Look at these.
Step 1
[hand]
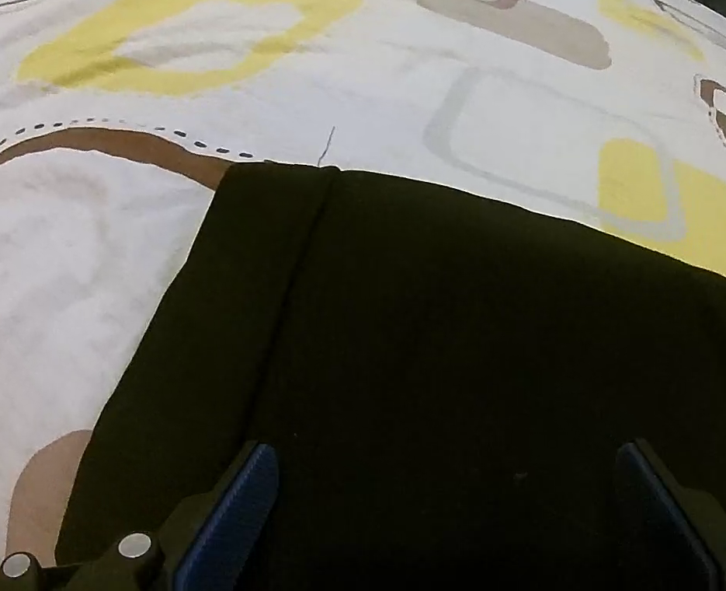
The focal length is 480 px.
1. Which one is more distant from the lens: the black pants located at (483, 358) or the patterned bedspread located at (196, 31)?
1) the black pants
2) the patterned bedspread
2
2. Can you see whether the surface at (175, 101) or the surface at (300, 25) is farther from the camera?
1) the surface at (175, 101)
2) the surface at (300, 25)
2
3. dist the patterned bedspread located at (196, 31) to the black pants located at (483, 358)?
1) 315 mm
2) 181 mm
1
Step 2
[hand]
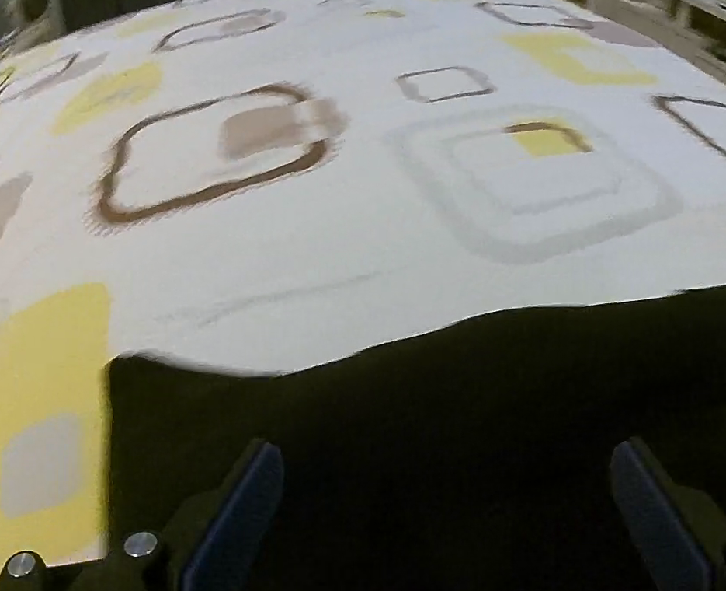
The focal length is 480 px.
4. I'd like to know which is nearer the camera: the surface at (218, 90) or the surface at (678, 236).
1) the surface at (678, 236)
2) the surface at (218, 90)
1
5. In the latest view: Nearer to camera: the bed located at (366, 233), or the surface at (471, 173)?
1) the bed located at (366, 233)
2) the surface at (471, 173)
1
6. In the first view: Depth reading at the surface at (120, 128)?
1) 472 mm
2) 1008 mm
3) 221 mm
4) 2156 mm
3
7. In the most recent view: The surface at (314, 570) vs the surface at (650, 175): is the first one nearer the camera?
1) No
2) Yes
2
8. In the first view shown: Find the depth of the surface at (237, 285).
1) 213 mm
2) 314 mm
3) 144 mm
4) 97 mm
3
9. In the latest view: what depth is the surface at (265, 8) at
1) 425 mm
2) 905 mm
2
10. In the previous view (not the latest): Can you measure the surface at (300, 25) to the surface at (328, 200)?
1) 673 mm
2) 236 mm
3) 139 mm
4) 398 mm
2
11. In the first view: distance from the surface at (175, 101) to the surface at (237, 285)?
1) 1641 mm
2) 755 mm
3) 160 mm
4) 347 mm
3
